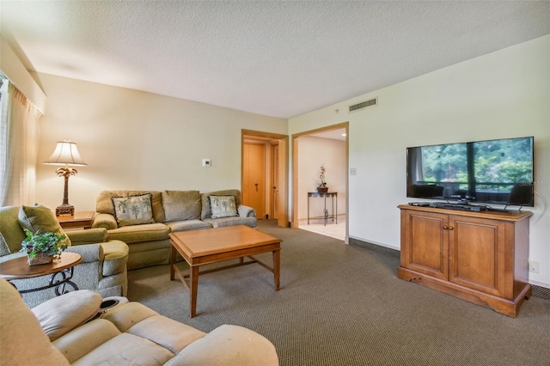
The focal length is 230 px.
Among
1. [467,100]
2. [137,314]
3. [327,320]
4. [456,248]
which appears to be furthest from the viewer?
[467,100]

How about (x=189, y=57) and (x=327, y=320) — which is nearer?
(x=327, y=320)

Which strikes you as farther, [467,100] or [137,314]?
[467,100]

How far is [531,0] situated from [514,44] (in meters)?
0.76

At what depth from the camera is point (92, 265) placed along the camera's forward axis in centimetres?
202

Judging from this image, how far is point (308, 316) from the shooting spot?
198cm

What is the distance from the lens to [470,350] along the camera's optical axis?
1590 mm

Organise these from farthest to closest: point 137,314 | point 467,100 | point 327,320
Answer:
point 467,100 > point 327,320 > point 137,314

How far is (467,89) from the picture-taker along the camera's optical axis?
9.12 feet

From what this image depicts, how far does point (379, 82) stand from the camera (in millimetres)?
3439

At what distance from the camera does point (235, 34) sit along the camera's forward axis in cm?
227

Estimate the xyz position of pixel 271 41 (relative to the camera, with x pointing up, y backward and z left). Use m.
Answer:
(1.44, -2.38, 0.03)

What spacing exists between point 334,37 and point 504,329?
9.46 feet

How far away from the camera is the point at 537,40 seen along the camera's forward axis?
7.60ft

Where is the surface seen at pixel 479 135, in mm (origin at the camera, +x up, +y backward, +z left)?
(550, -2691, -2355)

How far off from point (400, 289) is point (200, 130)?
3.97m

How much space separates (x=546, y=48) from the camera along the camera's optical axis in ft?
7.44

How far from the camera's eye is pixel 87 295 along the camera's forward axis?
126cm

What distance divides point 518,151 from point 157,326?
3.24 metres

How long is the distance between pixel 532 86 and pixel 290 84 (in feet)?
8.79

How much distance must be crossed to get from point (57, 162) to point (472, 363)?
4.38 metres

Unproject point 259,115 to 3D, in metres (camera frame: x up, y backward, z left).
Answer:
(1.49, -5.17, 0.35)

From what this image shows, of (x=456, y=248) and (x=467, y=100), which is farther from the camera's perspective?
(x=467, y=100)
